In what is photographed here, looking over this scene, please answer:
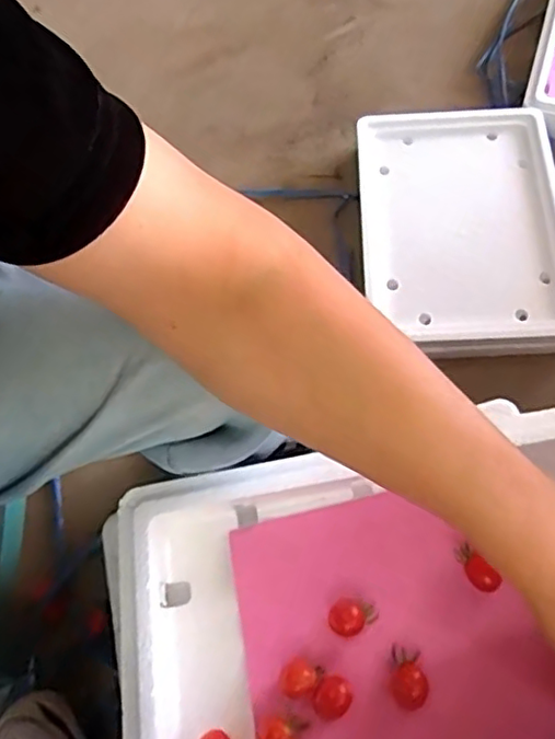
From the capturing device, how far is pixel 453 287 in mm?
812

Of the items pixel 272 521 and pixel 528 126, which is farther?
pixel 528 126

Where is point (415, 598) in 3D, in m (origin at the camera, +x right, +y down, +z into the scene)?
(0.100, 0.159, 0.483)

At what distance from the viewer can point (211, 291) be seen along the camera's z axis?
286 mm

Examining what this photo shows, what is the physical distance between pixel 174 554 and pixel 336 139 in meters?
0.66

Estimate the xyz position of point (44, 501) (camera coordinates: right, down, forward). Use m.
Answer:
(-0.269, 0.148, 0.822)

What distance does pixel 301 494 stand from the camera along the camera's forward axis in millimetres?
516

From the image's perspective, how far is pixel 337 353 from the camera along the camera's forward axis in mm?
307

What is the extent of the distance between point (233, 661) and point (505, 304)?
0.52 metres

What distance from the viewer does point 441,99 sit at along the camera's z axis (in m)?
0.97

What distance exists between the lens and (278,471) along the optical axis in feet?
1.59

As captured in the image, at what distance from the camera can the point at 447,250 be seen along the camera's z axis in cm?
83.0

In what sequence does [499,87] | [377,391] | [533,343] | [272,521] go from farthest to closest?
[499,87] > [533,343] > [272,521] > [377,391]

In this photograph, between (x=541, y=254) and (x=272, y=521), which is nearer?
(x=272, y=521)

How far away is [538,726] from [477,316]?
467 millimetres

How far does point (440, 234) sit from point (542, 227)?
0.437 feet

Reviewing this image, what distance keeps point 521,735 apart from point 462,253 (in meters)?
0.55

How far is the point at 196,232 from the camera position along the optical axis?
0.893 ft

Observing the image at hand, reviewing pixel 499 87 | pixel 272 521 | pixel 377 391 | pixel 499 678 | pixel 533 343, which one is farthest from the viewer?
pixel 499 87

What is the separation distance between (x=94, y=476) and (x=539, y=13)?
945 mm

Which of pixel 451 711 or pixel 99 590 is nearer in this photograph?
pixel 451 711

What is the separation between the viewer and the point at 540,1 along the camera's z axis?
38.30 inches

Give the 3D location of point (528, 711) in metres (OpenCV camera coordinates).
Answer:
(0.167, 0.221, 0.450)
